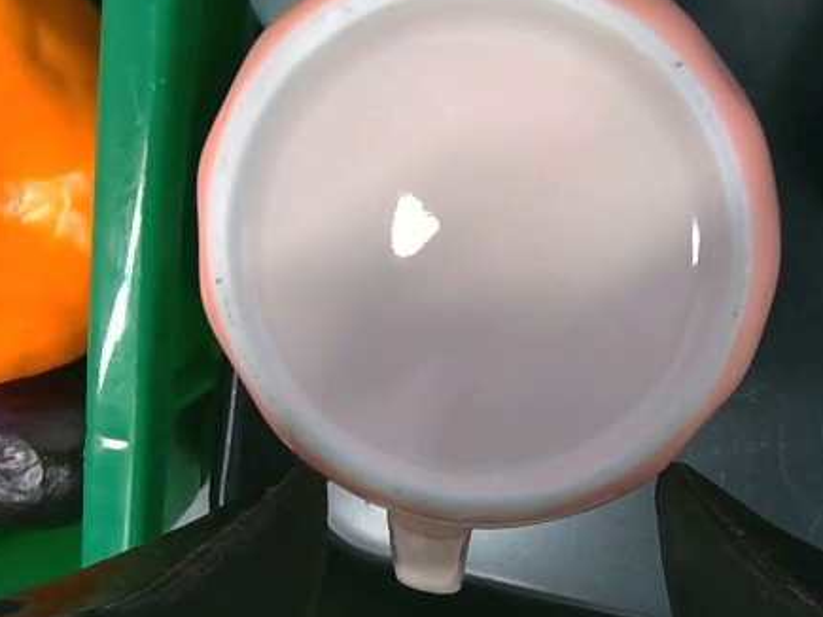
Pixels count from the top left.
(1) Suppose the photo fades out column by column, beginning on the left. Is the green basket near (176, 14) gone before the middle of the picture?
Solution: Yes.
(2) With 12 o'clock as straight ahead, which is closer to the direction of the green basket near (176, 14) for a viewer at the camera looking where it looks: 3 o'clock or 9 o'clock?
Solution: 9 o'clock.
